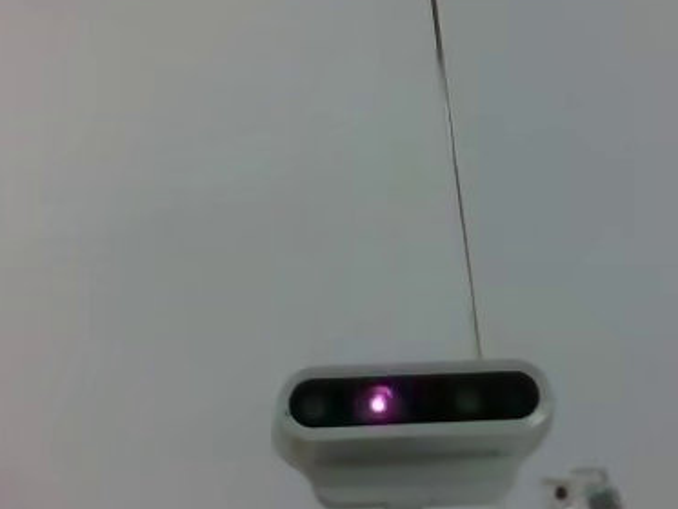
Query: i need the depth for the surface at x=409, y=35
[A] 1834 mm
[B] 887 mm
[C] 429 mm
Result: [B]
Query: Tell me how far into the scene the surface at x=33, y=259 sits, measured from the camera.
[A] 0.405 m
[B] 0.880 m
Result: [B]
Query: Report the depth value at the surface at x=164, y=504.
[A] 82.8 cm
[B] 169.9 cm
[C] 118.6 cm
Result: [A]
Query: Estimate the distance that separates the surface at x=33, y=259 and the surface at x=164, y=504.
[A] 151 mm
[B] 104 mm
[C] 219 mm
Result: [C]
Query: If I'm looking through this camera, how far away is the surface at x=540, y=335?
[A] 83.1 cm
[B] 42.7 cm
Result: [A]
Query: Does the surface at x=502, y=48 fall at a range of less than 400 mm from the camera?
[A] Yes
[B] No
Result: [B]
